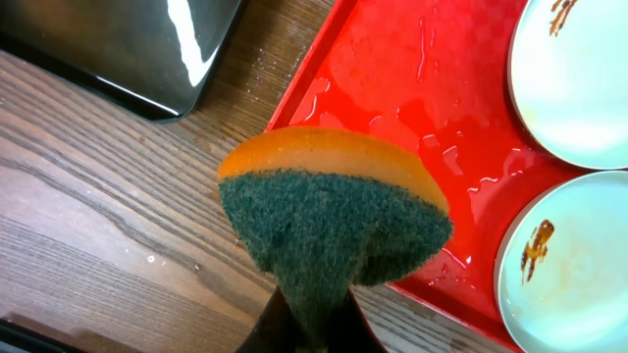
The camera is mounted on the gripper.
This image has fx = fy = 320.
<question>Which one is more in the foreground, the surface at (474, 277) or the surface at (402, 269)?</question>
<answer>surface at (402, 269)</answer>
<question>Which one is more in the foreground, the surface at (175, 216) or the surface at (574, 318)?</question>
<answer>surface at (175, 216)</answer>
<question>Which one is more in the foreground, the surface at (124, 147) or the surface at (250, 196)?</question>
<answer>surface at (250, 196)</answer>
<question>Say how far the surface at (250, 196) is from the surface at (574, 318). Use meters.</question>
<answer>0.379</answer>
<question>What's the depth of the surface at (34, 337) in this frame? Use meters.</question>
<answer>0.265</answer>
